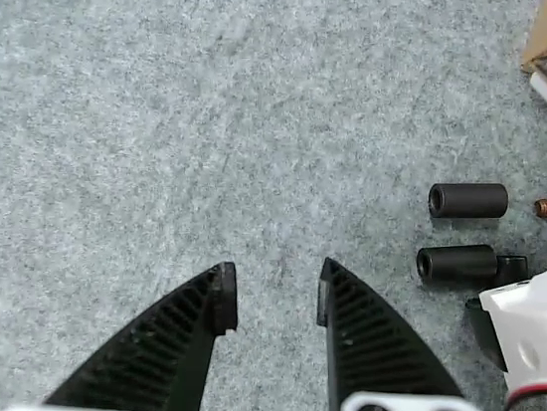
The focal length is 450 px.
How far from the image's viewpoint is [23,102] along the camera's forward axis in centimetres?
22.7

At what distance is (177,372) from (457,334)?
188mm

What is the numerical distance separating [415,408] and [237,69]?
194 millimetres

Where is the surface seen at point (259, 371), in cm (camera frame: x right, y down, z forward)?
(-0.7, 8.3, 22.7)

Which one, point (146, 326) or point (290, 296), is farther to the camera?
point (290, 296)

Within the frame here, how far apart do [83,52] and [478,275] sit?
0.23m

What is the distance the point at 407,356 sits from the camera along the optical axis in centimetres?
9.6

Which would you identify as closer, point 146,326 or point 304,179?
point 146,326

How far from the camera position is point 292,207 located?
0.766ft

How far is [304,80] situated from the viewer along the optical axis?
239 millimetres

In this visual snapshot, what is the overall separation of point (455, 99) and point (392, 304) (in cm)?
11.3

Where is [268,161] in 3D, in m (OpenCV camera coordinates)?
(-0.003, -0.023, 0.234)

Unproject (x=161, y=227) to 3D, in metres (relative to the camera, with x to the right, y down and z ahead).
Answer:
(-0.057, 0.011, 0.228)

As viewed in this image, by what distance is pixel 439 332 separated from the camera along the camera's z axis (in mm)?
235

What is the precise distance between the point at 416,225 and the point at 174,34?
0.527ft

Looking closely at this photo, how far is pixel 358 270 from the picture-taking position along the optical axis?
0.768ft

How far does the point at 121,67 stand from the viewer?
232 mm

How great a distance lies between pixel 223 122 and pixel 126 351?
6.28 inches

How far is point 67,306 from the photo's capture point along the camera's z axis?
222 millimetres

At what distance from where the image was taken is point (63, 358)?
22.1 centimetres

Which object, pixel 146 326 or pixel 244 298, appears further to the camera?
pixel 244 298
